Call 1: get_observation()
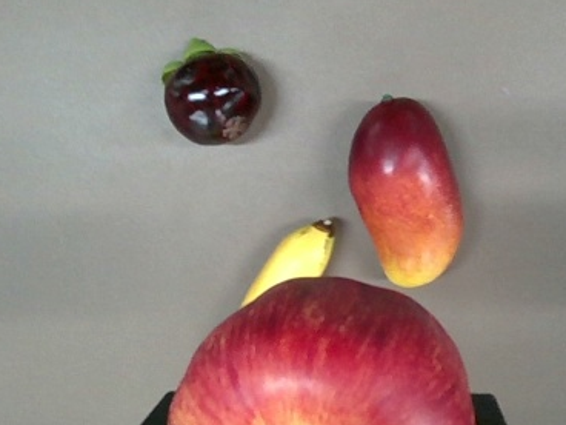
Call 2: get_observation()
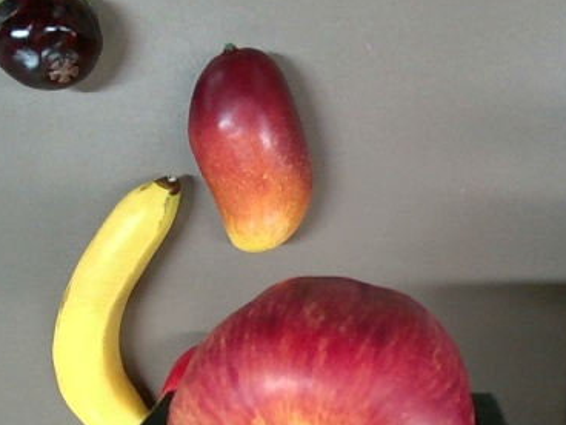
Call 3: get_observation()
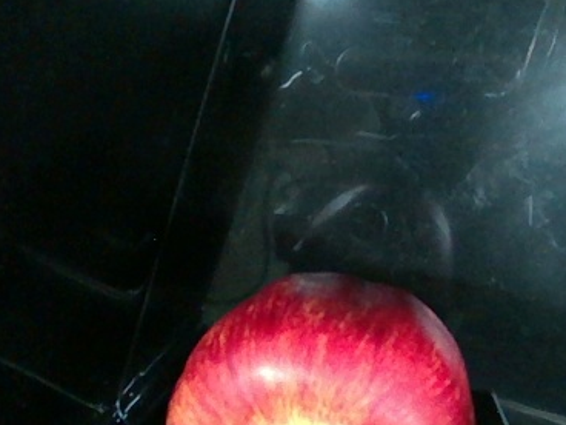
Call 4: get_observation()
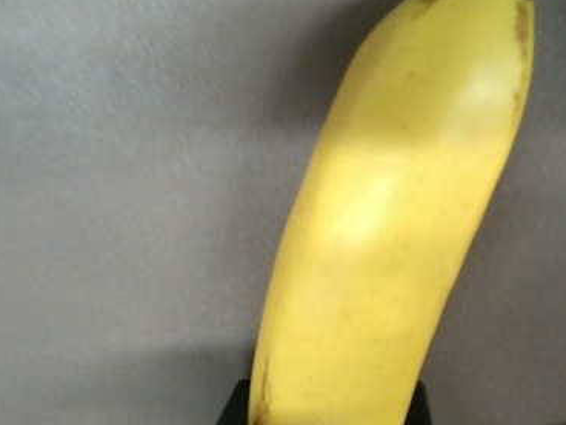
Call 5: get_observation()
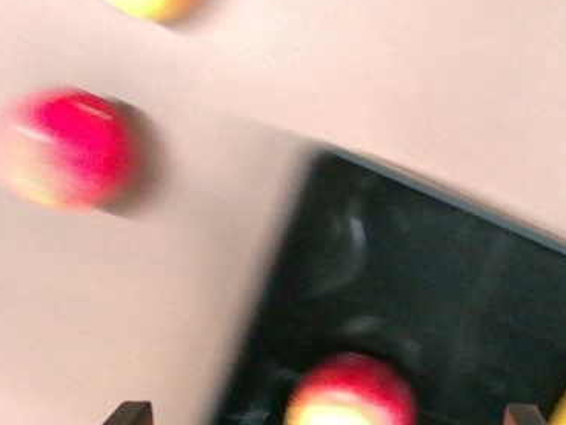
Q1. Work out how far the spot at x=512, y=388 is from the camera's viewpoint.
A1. ~0.384 m

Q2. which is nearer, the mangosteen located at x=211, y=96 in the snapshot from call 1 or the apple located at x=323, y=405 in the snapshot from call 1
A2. The apple

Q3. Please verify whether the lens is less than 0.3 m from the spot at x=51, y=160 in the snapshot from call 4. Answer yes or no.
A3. Yes

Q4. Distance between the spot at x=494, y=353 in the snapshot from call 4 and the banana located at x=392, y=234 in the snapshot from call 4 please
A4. ~0.071 m

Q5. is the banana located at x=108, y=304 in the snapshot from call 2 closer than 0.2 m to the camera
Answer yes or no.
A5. No

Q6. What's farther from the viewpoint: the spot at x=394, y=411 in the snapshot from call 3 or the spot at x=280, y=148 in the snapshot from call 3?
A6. The spot at x=280, y=148 in the snapshot from call 3

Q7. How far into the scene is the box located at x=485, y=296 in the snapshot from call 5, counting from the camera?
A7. ~0.379 m

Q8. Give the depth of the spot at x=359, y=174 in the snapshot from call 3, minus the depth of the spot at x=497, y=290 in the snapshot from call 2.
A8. -0.200 m

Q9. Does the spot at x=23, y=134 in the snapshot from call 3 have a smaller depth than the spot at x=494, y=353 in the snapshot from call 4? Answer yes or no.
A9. Yes

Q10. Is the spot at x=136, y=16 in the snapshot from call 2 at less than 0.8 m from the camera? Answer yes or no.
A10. Yes

